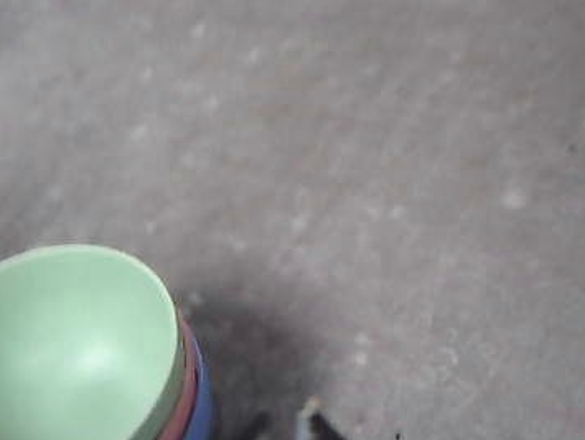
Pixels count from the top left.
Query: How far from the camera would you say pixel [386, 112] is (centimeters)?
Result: about 56.9 cm
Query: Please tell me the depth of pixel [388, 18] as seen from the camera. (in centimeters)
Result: about 64.6 cm
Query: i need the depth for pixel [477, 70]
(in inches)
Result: about 22.7 in
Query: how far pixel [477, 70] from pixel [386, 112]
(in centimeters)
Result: about 7.7 cm
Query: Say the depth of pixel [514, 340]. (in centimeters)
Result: about 41.5 cm
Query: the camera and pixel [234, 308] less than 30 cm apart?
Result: no
